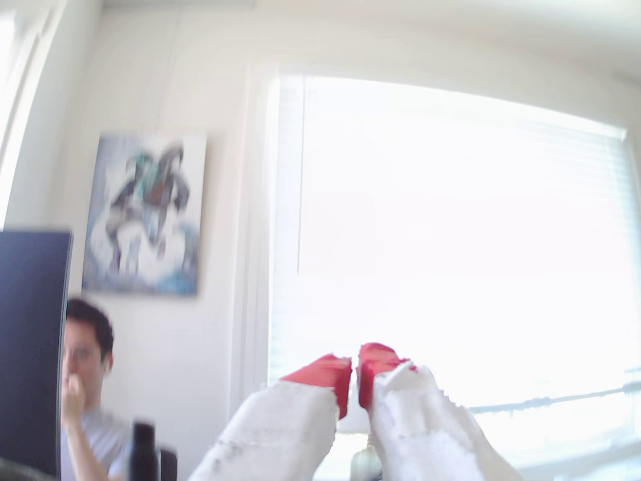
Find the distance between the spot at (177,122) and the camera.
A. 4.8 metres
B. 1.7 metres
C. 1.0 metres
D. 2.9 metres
B
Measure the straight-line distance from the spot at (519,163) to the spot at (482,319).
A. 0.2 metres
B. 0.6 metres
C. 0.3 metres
B
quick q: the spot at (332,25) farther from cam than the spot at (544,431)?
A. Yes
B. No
A
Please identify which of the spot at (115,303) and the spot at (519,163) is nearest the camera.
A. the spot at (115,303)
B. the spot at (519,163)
A
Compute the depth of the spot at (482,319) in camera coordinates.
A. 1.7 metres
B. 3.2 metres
A
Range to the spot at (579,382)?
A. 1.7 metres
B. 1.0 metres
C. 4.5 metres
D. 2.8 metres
A
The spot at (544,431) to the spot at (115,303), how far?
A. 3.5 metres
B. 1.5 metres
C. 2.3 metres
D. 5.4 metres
B
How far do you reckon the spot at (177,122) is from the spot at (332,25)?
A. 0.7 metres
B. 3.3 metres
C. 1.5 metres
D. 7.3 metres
A
